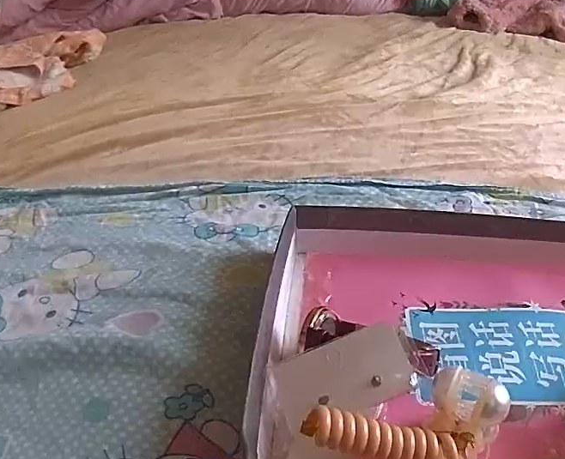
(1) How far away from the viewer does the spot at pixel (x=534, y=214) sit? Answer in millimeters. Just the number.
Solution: 438
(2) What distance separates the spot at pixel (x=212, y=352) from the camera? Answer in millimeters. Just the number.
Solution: 300
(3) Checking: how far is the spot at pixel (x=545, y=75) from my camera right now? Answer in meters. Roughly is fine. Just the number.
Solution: 0.93
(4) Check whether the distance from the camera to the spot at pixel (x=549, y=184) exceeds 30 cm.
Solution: yes
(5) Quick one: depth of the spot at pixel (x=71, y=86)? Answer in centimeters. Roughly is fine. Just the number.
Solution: 87
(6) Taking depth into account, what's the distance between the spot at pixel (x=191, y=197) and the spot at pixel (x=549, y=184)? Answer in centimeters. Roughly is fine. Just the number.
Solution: 36
